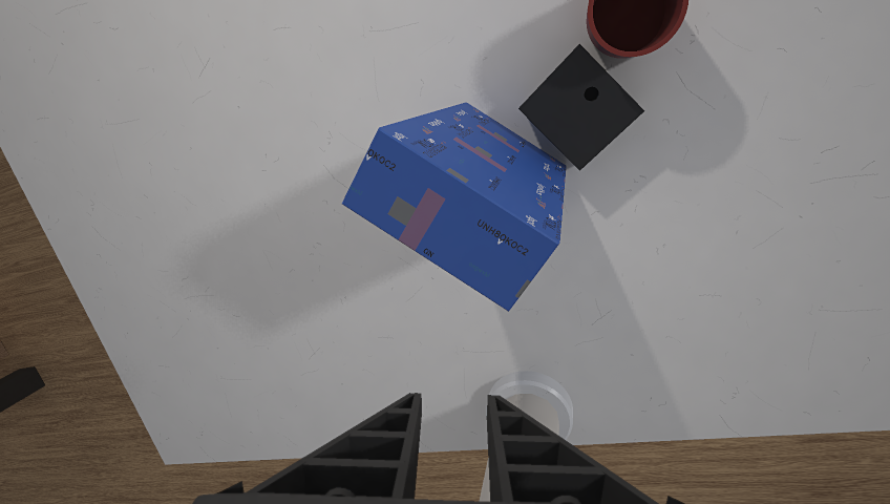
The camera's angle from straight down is 24 deg.
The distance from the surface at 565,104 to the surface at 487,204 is 18.5 cm.
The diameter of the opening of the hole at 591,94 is 1.1 cm.
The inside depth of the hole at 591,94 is 1.0 cm.
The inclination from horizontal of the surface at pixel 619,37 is 0 deg.
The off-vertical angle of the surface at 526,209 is 0 deg.
